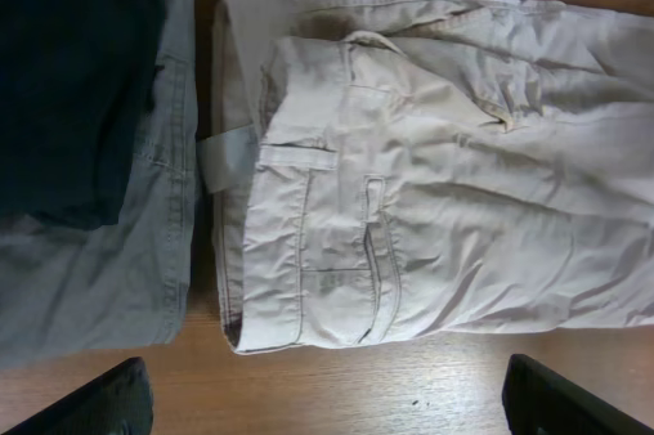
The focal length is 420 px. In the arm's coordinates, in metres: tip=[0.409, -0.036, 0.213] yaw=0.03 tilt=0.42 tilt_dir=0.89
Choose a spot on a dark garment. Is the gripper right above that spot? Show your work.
Dark garment: pixel (36, 68)
Going straight down, the gripper lands at: (251, 248)
Offset right in the picture ≈ -0.097 m
Offset up in the picture ≈ 0.091 m
Picture right, in the arm's axes = (cos(yaw), sin(yaw)) = (cos(0.03), sin(0.03)) = (1.000, 0.030)
Picture up, in the arm's axes = (-sin(yaw), cos(yaw)) = (-0.030, 1.000)
Move = offset right × picture right + offset up × picture up = -0.097 × (1.000, 0.030) + 0.091 × (-0.030, 1.000) = (-0.100, 0.088) m
New position = tip + move = (0.409, -0.036) + (-0.100, 0.088) = (0.309, 0.052) m
Distance to move = √((-0.100)² + 0.088²) = 0.133 m
Lined up (within 0.02 m)? 0.133 ≥ 0.02, so no
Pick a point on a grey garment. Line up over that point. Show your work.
Grey garment: pixel (39, 292)
Going straight down, the gripper lands at: (251, 248)
Offset right in the picture ≈ -0.113 m
Offset up in the picture ≈ -0.018 m
Picture right, in the arm's axes = (cos(yaw), sin(yaw)) = (cos(0.03), sin(0.03)) = (1.000, 0.030)
Picture up, in the arm's axes = (-sin(yaw), cos(yaw)) = (-0.030, 1.000)
Move = offset right × picture right + offset up × picture up = -0.113 × (1.000, 0.030) + (-0.018) × (-0.030, 1.000) = (-0.112, -0.021) m
New position = tip + move = (0.409, -0.036) + (-0.112, -0.021) = (0.297, -0.057) m
Distance to move = √((-0.112)² + (-0.021)²) = 0.114 m
Already lined up (within 0.02 m)? 0.114 ≥ 0.02, so no
